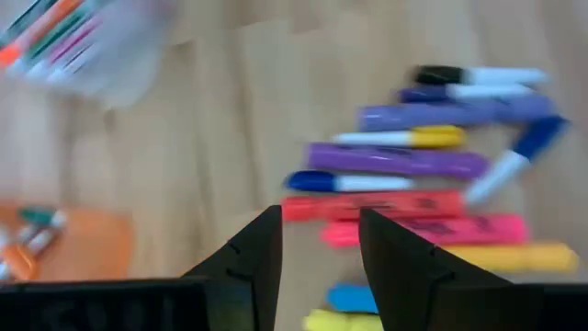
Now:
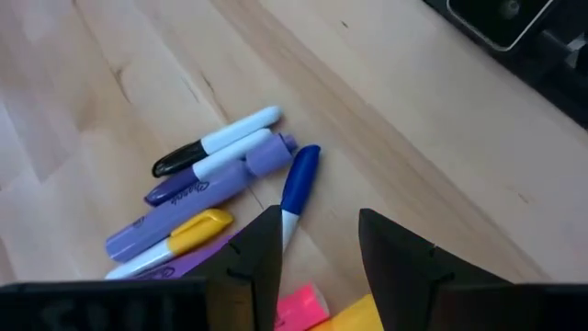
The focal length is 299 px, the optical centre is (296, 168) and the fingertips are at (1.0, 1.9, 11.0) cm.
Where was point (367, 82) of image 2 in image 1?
out of view
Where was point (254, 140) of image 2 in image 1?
[512, 90]
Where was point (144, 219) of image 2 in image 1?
[400, 108]
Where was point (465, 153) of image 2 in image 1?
out of view
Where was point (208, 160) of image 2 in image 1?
[468, 89]
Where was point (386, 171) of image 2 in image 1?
out of view
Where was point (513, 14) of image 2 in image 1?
out of view
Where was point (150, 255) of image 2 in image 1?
[389, 136]
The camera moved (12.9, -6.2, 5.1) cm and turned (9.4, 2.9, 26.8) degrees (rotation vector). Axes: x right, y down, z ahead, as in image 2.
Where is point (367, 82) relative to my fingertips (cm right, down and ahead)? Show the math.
In image 1: out of view, so can't triangulate
Depth by eye ≈ 16.1 cm
Right of the camera = (x - centre x) * depth / focal length = (367 - 296) * 16.1 / 299 = 3.8 cm
Down from the camera = (y - centre y) * depth / focal length = (82 - 168) * 16.1 / 299 = -4.6 cm
Offset = (right, down, depth) - fingertips = (3.8, -4.6, 16.1) - (1.0, 1.9, 11.0) = (2.8, -6.5, 5.1) cm
Between the fingers? no
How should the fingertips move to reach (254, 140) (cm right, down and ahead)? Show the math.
In image 1: (512, 90)
Lens distortion: small
Corrected for the turn = (512, 90) rotated by (-9.4, -2.9, -26.8) degrees = (438, 63)
Shift in x = 438 - 254 = 184 px
Pixels from centre = 438 - 296 = 142 px
Depth = (focal length * move right - pixels from centre * move ahead) / shift = (299 * 12.9 - 142 * 5.1) / 184 = (3857.1 - 724.2) / 184 = 3132.9 / 184 = 17.0 cm
Right of the camera = (x - centre x) * depth / focal length = (254 - 296) * 17.0 / 299 = -2.4 cm
Down from the camera = (y - centre y) * depth / focal length = (140 - 168) * 17.0 / 299 = -1.6 cm
Offset = (right, down, depth) - fingertips = (-2.4, -1.6, 17.0) - (1.0, 1.9, 11.0) = (-3.4, -3.5, 6.0) cm
Between the fingers? no
